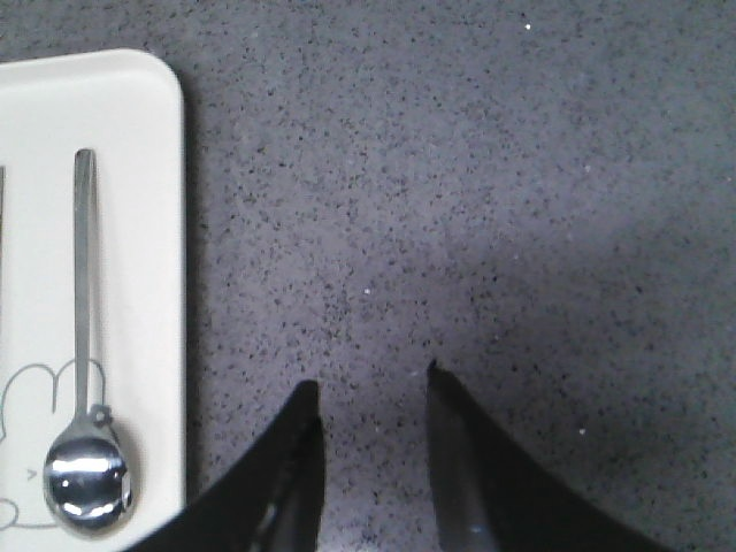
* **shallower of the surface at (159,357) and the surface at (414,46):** the surface at (159,357)
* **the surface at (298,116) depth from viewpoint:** 11.5 in
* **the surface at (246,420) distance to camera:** 9.8 in
